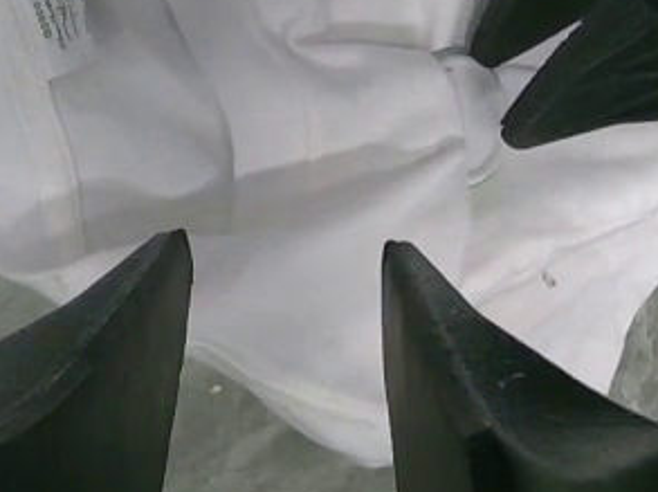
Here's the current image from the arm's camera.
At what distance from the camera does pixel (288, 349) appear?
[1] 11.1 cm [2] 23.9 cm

[2]

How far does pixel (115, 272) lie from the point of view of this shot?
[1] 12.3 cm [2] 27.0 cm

[1]

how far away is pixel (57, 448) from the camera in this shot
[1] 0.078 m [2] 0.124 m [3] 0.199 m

[1]

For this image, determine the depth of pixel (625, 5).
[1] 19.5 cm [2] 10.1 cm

[1]

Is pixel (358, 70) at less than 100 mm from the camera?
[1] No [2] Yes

[1]

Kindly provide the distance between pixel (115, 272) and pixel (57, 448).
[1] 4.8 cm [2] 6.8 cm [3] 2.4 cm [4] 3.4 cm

[1]

